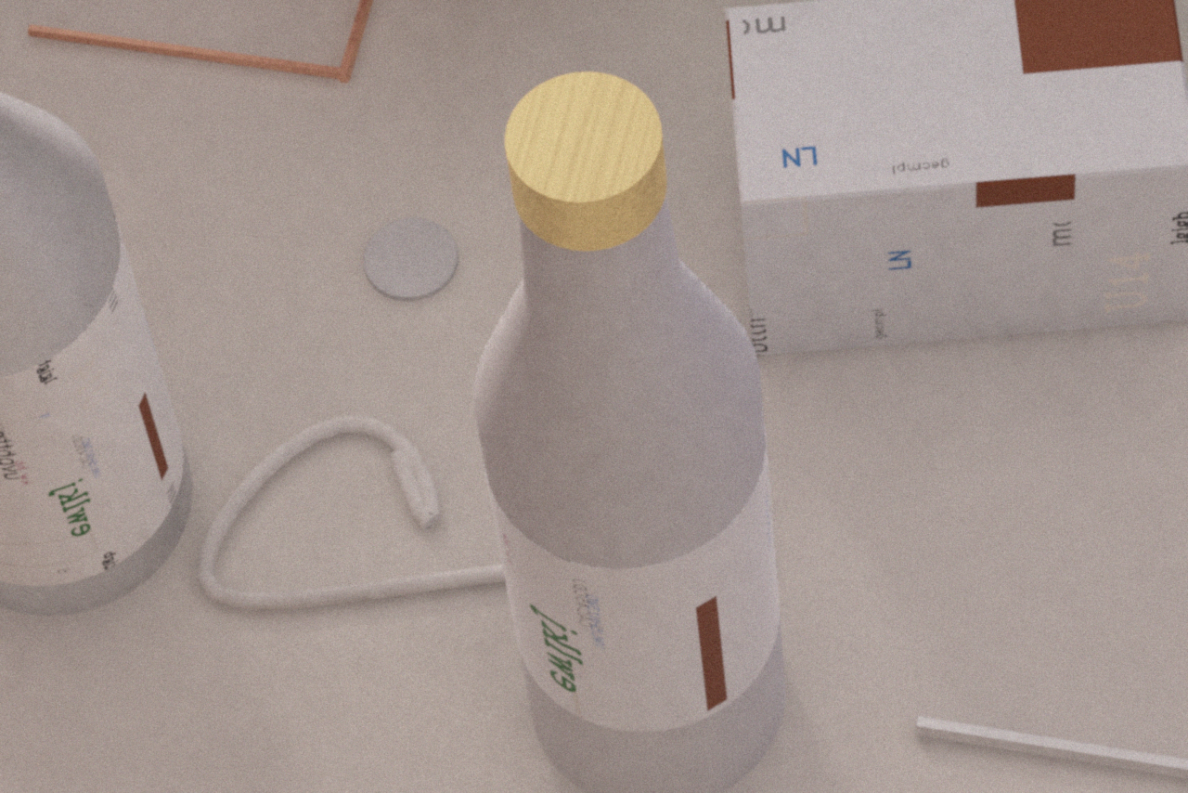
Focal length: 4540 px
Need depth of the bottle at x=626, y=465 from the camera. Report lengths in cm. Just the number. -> 92.0
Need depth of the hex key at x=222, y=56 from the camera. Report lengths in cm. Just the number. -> 116.2
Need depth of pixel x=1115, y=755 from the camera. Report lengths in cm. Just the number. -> 103.9
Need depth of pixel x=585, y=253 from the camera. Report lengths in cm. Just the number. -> 87.3
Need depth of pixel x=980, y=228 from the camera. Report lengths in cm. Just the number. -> 106.3
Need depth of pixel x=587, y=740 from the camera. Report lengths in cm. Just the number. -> 102.3
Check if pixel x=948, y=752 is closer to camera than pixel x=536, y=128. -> No
